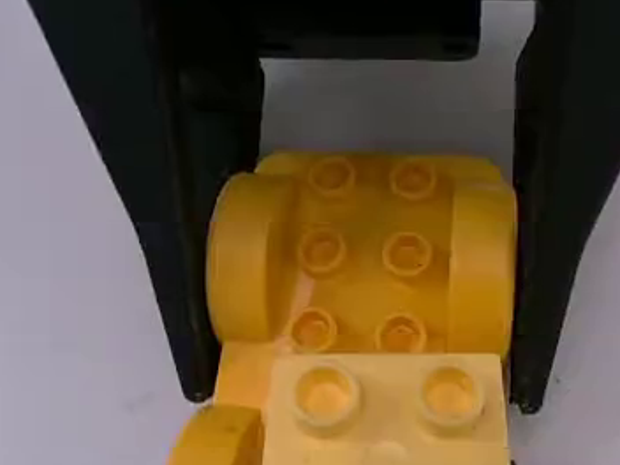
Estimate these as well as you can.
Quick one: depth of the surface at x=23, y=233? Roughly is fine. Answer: Roughly 18 cm.
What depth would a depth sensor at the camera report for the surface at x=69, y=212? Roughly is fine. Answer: Roughly 18 cm.
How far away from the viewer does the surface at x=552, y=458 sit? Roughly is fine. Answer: Roughly 13 cm.
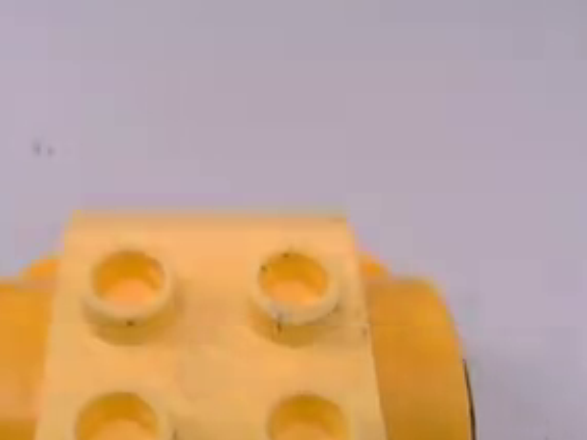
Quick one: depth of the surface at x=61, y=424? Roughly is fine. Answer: Roughly 7 cm.
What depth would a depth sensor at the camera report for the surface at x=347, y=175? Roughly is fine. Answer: Roughly 15 cm.
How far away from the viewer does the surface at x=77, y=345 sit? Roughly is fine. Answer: Roughly 7 cm.
